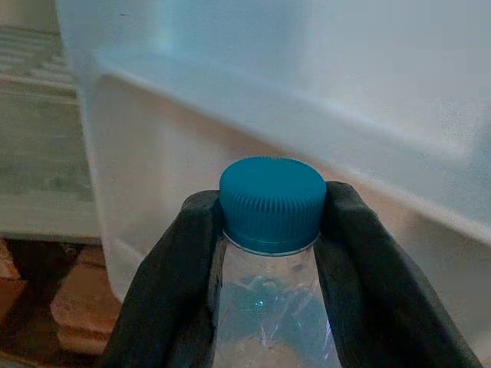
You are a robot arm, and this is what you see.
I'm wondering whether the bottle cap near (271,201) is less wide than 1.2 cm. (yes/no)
no
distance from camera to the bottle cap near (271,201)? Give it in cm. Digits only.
7.6
